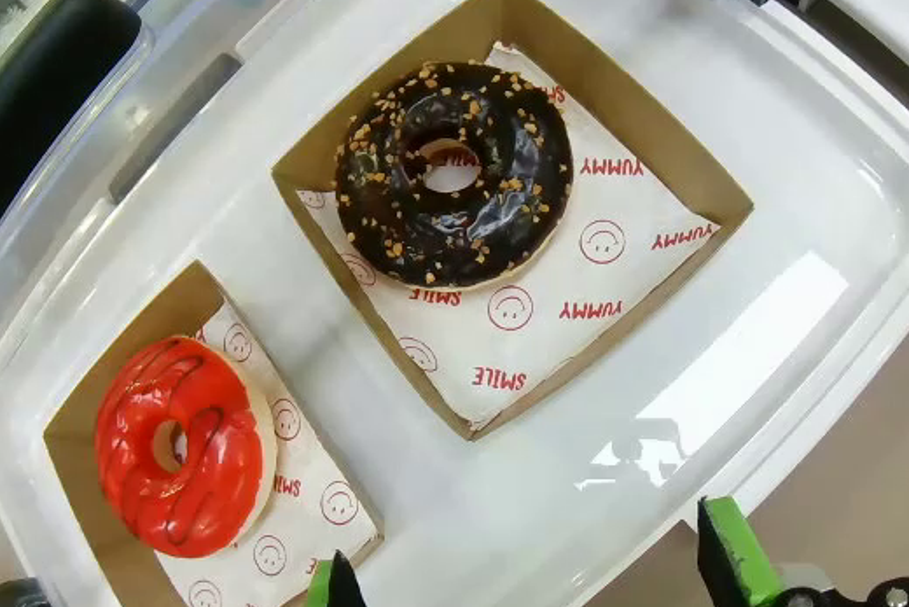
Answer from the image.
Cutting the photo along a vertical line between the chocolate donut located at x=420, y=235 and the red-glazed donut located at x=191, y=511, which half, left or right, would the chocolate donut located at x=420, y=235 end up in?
right
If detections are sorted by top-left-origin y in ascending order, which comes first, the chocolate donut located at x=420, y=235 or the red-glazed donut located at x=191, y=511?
the chocolate donut
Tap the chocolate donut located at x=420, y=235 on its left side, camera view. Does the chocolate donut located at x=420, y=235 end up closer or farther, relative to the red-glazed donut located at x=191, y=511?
farther
